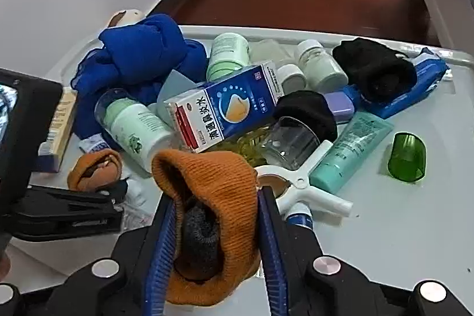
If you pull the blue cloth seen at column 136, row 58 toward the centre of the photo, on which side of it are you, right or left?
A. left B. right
B. right
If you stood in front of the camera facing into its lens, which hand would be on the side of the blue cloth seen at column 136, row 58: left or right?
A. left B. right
B. right
